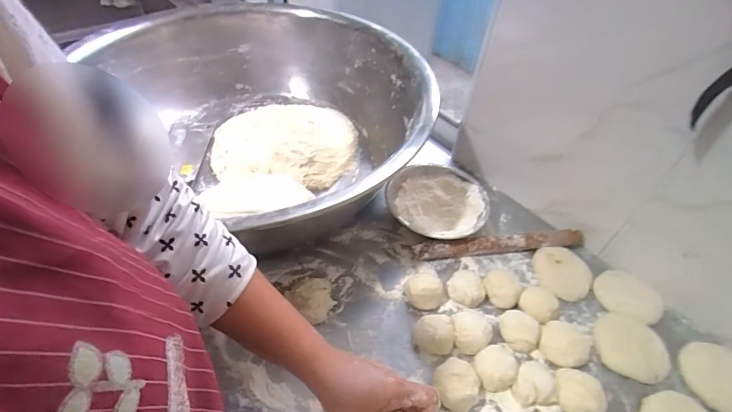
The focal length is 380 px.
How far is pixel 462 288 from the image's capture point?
22.29 inches

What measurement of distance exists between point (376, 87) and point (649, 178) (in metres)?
0.525

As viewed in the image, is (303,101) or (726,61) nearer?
(726,61)

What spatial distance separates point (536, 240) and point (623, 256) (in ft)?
0.460

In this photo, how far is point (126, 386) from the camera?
0.185 meters

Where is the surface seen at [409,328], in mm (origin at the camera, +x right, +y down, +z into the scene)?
(63, 176, 548)

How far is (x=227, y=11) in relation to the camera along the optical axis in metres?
0.841

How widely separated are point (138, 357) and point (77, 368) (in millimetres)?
30

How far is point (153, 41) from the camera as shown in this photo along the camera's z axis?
78.6cm

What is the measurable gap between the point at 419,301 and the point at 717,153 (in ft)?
1.341

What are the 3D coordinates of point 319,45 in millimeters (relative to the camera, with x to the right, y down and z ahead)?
(-101, -352, 841)

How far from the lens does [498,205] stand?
724mm

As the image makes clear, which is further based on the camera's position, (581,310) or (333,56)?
(333,56)

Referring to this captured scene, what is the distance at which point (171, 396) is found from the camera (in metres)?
0.211

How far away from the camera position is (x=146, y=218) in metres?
0.308

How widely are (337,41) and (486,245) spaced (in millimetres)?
533

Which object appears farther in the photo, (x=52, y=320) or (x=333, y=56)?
(x=333, y=56)

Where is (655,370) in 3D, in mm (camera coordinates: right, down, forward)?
(385, 218, 508)

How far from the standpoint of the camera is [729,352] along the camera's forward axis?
1.754ft

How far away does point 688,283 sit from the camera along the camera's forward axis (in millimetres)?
562

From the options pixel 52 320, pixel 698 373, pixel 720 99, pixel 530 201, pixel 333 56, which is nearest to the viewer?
pixel 52 320

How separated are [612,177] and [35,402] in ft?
2.212

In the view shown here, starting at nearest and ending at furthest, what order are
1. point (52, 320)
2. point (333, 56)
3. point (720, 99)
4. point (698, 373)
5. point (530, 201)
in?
1. point (52, 320)
2. point (720, 99)
3. point (698, 373)
4. point (530, 201)
5. point (333, 56)
